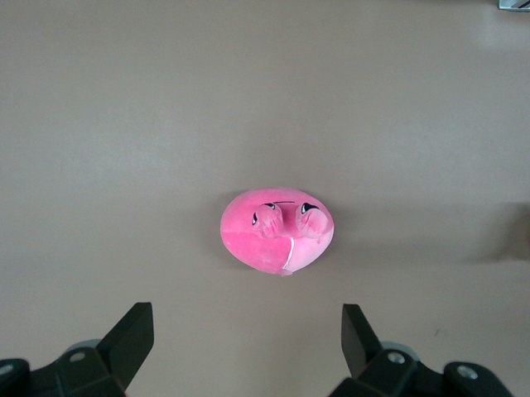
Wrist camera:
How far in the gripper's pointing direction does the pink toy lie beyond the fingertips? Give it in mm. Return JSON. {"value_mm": 288}
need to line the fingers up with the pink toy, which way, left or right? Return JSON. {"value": "right"}
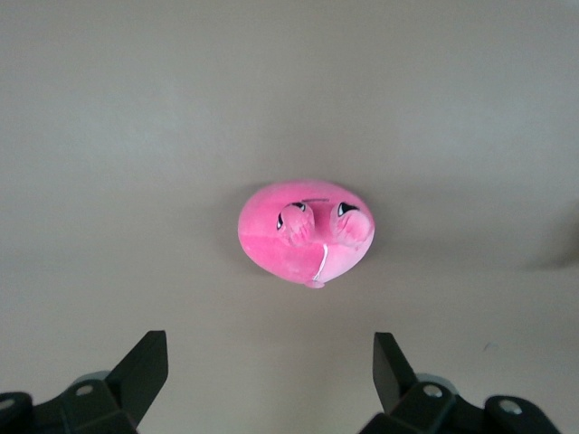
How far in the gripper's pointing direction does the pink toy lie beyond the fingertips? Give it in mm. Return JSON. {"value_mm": 228}
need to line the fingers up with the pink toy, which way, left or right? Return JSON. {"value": "right"}
